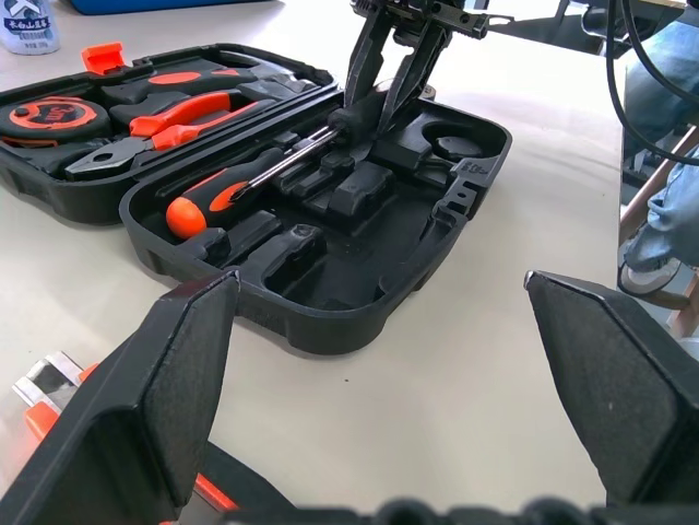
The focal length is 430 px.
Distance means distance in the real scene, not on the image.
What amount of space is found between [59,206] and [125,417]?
0.194 metres

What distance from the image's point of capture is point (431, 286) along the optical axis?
20.6 cm

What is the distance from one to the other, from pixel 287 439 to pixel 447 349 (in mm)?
74

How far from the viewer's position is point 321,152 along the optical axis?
26.4 centimetres

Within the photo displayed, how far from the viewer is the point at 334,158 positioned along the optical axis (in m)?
0.255

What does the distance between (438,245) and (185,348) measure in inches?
5.71

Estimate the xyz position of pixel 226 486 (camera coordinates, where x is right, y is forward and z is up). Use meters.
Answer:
(-0.036, 0.125, -0.066)

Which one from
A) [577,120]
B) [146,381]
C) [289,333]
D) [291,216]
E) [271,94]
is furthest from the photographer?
[577,120]

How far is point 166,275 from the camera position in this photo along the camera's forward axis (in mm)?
190

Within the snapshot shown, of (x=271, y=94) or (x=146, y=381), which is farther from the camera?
(x=271, y=94)

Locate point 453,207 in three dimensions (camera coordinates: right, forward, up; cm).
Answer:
(5.4, 22.4, 2.9)

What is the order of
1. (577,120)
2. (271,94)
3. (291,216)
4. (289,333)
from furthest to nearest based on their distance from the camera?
(577,120), (271,94), (291,216), (289,333)

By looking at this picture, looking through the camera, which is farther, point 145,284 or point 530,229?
point 530,229

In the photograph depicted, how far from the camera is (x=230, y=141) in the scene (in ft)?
0.805

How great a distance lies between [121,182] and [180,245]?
5.4 cm

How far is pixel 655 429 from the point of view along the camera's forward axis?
6.1cm

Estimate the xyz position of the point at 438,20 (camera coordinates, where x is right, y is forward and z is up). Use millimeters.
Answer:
(52, 252, 143)

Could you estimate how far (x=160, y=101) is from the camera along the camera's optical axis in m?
0.286

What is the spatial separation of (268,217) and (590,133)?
1.031 ft

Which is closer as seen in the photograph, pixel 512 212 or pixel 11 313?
pixel 11 313

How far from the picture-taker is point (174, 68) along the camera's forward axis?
0.333 m

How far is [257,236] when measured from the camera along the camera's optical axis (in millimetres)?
208

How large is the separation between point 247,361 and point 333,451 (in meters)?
0.048
